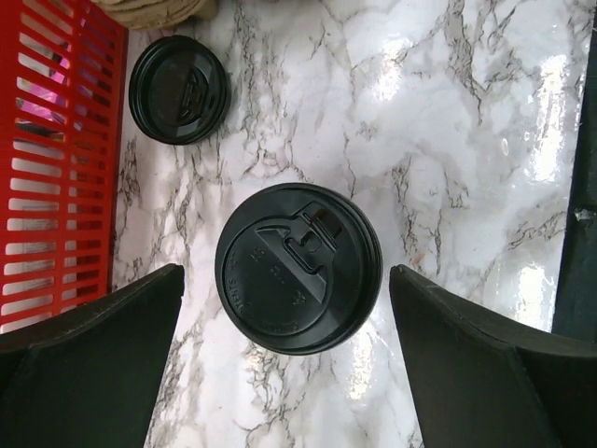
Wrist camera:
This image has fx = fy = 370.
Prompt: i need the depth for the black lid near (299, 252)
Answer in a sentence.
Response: The distance between the lens and the black lid near (299, 252) is 17.9cm.

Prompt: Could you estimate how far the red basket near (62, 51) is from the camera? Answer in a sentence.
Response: The red basket near (62, 51) is at a depth of 29.8cm.

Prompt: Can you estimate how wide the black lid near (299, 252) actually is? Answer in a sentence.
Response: From the image, the width of the black lid near (299, 252) is estimated at 8.7cm.

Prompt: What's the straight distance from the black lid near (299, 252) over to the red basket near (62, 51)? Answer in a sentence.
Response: The red basket near (62, 51) lies at a distance from the black lid near (299, 252) of about 27.8cm.

